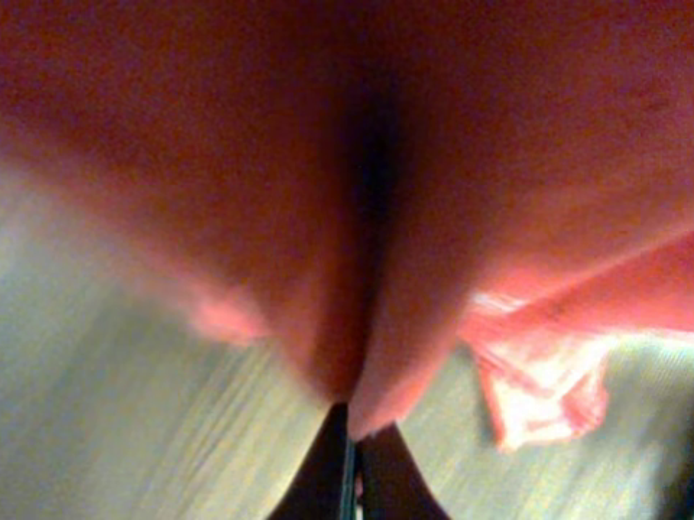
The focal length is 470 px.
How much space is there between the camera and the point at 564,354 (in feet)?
1.144

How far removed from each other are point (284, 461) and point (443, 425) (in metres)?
0.136

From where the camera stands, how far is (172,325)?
1.393 feet

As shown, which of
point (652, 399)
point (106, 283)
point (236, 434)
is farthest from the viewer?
point (106, 283)

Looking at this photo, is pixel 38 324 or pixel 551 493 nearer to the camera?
pixel 551 493

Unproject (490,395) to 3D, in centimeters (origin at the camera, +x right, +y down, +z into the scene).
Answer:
(11.4, 10.7, 36.5)

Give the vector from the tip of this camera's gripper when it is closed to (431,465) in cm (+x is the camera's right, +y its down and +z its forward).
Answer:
(6.5, 13.0, 27.5)

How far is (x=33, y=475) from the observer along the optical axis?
437 mm

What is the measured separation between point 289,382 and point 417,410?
0.356 ft

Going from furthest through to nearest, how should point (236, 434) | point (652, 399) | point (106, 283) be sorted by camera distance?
point (106, 283), point (236, 434), point (652, 399)

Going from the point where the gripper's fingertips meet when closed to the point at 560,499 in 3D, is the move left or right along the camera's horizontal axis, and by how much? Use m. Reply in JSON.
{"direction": "right", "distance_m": 0.160}

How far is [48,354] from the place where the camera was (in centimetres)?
44.6

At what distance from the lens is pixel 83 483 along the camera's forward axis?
426mm

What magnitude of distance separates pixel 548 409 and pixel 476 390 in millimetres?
55

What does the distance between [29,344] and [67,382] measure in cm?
5.4

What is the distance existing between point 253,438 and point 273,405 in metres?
0.033

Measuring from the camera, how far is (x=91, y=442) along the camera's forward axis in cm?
42.9

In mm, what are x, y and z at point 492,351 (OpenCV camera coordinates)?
(113, 71, 361)

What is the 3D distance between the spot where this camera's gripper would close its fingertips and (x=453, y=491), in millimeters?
319

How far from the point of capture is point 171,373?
1.379ft

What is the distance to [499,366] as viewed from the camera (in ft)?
1.180

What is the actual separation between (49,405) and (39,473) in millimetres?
61

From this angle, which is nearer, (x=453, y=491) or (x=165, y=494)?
(x=453, y=491)

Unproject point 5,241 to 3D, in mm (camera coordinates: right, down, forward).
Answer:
(-334, -18, 468)

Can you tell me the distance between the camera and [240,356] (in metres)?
0.409
